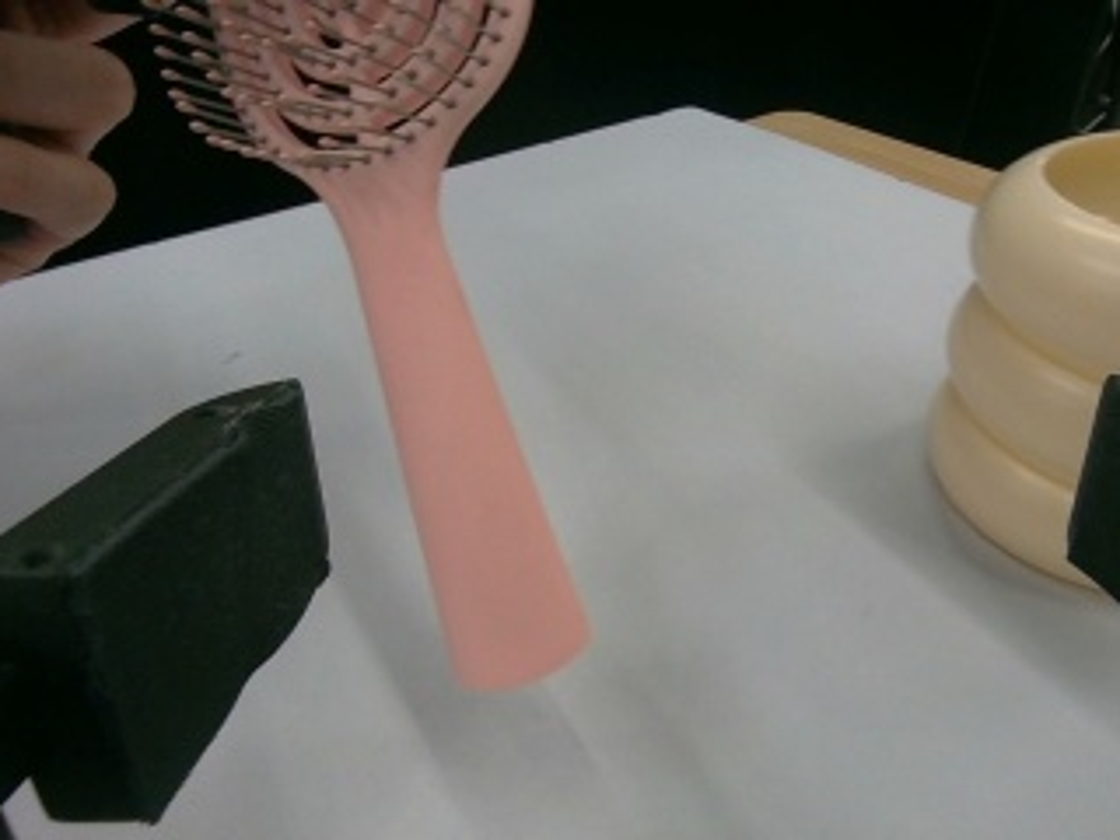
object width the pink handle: 23 millimeters.
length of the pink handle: 99 millimeters.
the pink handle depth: 154 millimeters.
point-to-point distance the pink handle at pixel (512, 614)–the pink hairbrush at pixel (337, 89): 107 millimeters.
